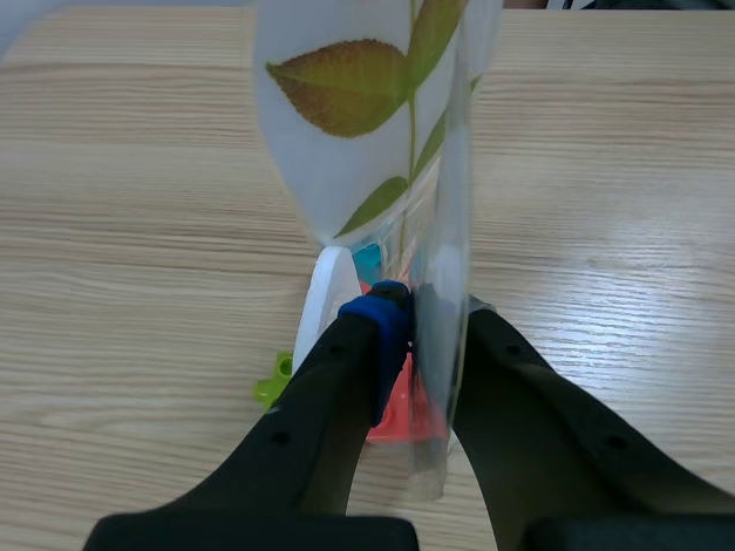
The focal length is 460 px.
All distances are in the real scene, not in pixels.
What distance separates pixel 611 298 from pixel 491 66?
182mm

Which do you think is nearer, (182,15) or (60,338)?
(60,338)

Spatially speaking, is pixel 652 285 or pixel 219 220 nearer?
pixel 652 285

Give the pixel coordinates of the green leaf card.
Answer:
[451, 191]

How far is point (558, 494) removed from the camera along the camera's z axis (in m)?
0.072

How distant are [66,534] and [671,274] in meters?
0.299

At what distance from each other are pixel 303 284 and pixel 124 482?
0.119 metres

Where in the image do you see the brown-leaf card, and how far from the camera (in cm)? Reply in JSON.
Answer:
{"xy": [348, 122], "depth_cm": 11.8}

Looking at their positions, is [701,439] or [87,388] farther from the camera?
[87,388]

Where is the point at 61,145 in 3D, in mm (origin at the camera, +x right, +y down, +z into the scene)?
(-203, -86, 307)

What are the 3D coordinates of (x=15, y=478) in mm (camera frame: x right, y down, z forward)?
(-155, 90, 202)

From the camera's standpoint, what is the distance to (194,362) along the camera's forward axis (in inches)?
8.76

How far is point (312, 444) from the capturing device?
2.66 inches

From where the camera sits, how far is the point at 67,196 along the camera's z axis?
283 millimetres

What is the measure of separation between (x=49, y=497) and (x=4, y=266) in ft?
0.450

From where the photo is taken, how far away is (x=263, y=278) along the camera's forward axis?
0.244m

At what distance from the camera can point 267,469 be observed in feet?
0.207

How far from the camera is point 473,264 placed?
238 millimetres

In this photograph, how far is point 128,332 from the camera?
234 millimetres
